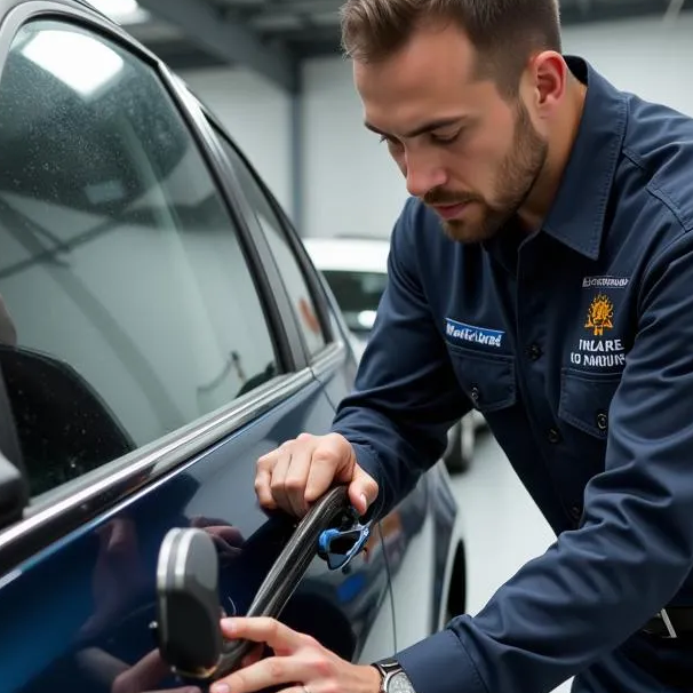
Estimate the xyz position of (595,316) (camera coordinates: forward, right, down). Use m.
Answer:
(1.37, 0.29, -0.04)

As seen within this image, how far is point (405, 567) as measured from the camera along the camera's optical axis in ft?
5.68

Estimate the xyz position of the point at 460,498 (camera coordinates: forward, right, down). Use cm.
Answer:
(631, 61, 81)

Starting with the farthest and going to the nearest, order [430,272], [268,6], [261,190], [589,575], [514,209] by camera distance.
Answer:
[268,6] > [261,190] > [430,272] > [514,209] > [589,575]

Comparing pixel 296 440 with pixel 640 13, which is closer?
pixel 296 440

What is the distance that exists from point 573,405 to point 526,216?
244 millimetres

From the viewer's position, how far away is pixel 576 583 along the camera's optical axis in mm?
1146

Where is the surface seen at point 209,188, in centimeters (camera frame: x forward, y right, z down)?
(176, -20, -23)

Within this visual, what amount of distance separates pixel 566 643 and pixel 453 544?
1.13 metres

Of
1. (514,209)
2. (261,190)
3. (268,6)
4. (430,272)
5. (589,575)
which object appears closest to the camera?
(589,575)

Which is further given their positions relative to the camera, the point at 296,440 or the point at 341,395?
the point at 341,395

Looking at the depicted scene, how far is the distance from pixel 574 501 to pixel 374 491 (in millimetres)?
314

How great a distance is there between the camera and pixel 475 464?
298 inches

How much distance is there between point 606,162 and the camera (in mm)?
1405

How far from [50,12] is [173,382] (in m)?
0.41

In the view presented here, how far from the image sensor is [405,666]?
3.70 feet

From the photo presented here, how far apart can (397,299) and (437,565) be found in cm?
56

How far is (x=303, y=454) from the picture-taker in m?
1.28

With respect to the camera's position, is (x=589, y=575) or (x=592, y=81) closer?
(x=589, y=575)

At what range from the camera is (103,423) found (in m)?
1.08

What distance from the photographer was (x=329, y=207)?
52.4 ft

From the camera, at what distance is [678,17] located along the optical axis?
559 inches

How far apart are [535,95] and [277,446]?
0.51 m
